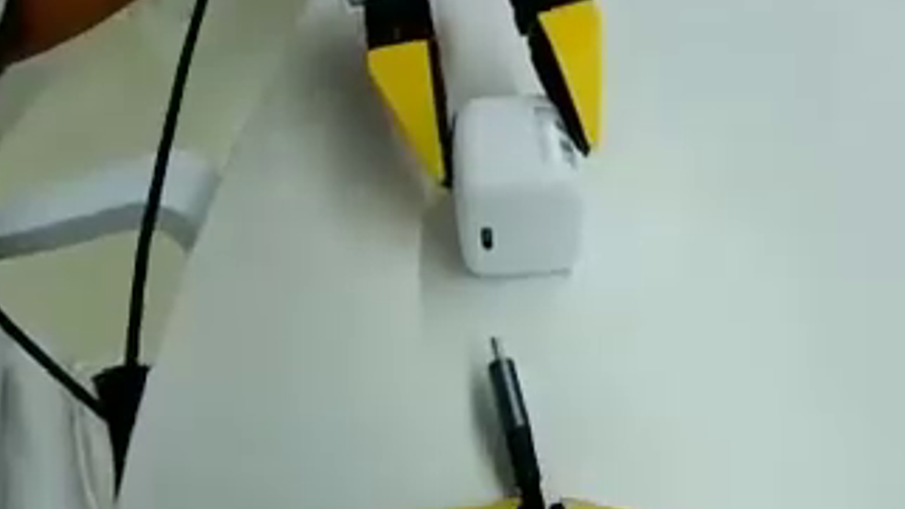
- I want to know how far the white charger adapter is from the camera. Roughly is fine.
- ~167 mm
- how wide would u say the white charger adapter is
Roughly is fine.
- ~35 mm
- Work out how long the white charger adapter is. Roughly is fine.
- ~56 mm
